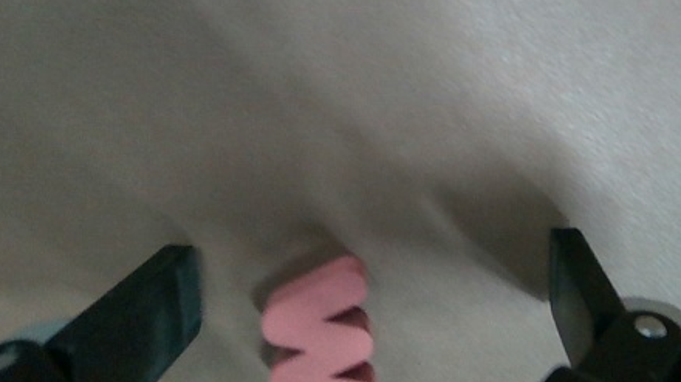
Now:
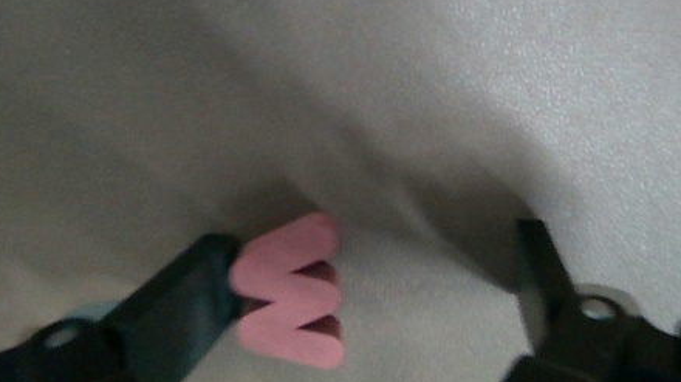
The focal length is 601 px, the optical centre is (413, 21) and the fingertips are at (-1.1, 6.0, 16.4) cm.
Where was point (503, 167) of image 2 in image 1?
[534, 174]
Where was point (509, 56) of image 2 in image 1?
[531, 61]
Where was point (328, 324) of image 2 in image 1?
[364, 371]
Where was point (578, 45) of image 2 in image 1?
[601, 49]
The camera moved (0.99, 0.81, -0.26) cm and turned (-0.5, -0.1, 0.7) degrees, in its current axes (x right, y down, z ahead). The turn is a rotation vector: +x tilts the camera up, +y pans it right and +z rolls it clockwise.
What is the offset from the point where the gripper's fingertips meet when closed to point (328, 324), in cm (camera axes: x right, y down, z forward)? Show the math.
In image 1: (364, 371)
Lens distortion: small
With the camera's turn undone = (364, 371) rotated by (0.5, 0.1, -0.7) degrees = (370, 365)
Disparity in x = 370 − 328 = 42 px
Pixels from centre = 370 − 413 = -43 px
Depth = (focal length × move right − pixels from centre × move ahead) / disparity = (601 × 0.99 − (-43) × (-0.26)) / 42 = (594.99 − 11.18) / 42 = 583.81 / 42 = 13.9 cm
Right of the camera = (x − centre x) × depth / focal length = (328 − 413) × 13.9 / 601 = -2.0 cm
Down from the camera = (y − centre y) × depth / focal length = (324 − 21) × 13.9 / 601 = 7.0 cm
From the fingertips = (right, down, depth) − fingertips = (-2.0, 7.0, 13.9) − (-1.1, 6.0, 16.4) = (-0.9, 1.0, -2.5) cm
Would the fingertips close on that exact spot? maybe
